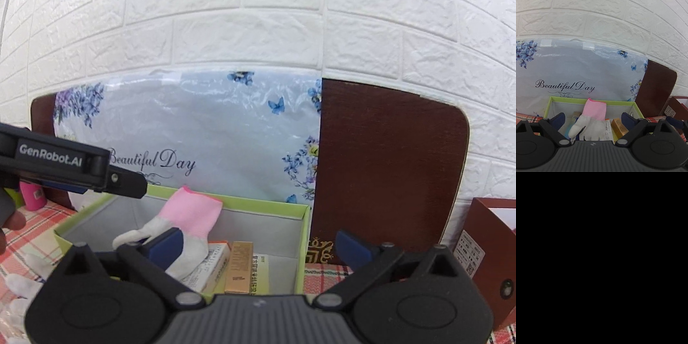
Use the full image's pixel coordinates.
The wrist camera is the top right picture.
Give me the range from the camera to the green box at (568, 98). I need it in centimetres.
28 cm or so.
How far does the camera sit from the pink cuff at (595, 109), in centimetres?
Depth: 27 cm.
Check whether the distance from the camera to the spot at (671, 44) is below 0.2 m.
Nope.
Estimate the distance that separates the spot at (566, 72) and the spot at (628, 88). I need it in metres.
Looks like 0.19 m.
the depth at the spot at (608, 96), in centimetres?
The spot at (608, 96) sits about 31 cm away.
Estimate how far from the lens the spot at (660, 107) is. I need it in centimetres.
The depth is 41 cm.
